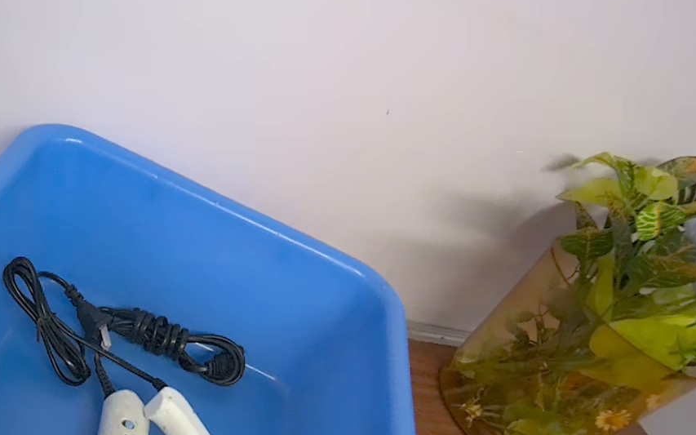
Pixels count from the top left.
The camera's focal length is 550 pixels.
real distance pixel 667,247 to pixel 487,397:
190mm
which nearer pixel 667,247 vs pixel 86,245:
Pixel 86,245
nearer of pixel 104,46 and pixel 487,397:
Pixel 104,46
